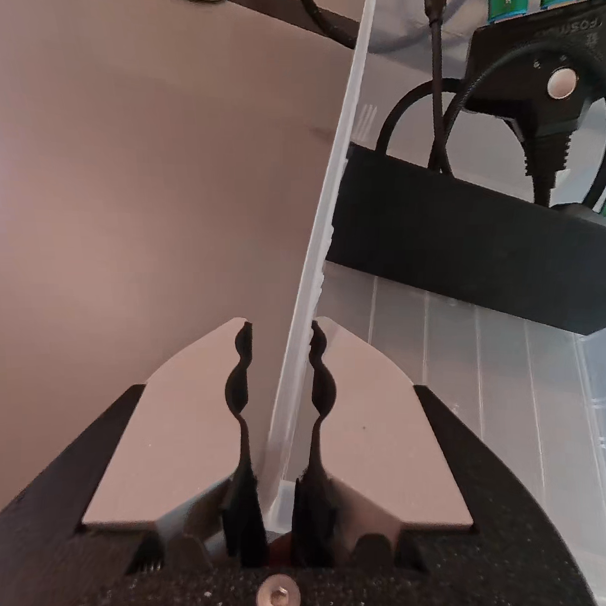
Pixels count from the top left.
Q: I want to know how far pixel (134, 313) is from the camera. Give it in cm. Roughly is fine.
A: 19
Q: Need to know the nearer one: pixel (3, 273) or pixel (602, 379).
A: pixel (3, 273)
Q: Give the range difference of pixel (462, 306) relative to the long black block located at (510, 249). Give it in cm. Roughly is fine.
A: 4
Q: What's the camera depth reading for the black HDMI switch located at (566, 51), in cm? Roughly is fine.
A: 22
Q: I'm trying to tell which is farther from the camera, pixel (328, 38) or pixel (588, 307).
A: pixel (328, 38)
